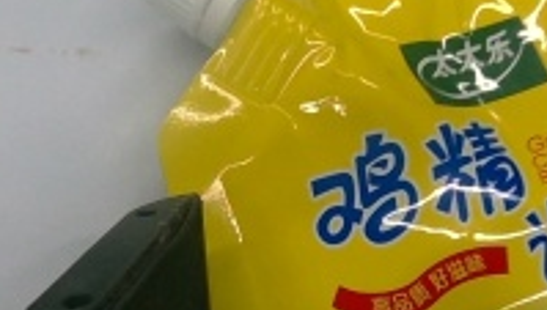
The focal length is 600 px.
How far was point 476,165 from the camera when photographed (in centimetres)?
12.4

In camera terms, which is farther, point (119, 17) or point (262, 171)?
point (119, 17)

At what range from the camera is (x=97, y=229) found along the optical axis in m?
0.129

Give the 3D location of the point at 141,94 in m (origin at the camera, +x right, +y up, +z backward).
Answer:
(-0.029, 0.013, -0.143)

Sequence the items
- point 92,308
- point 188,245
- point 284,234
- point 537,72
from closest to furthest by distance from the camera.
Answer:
point 92,308, point 188,245, point 284,234, point 537,72

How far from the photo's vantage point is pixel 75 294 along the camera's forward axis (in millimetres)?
67

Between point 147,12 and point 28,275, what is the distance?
0.223 ft

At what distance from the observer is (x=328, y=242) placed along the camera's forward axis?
0.115 meters

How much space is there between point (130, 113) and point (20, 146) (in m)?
0.024

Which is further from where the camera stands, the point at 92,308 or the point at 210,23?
the point at 210,23

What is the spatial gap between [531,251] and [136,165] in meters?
0.087

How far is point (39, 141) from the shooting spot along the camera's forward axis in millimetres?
138

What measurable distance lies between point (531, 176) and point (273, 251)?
5.9cm

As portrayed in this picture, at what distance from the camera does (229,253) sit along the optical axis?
0.112 m

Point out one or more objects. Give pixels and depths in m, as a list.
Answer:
- yellow spouted seasoning pouch [542, 242]: 0.119 m

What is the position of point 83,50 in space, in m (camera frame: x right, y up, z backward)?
(-0.043, 0.024, -0.149)

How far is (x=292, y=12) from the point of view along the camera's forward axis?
130 millimetres

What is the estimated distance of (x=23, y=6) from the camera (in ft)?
0.506
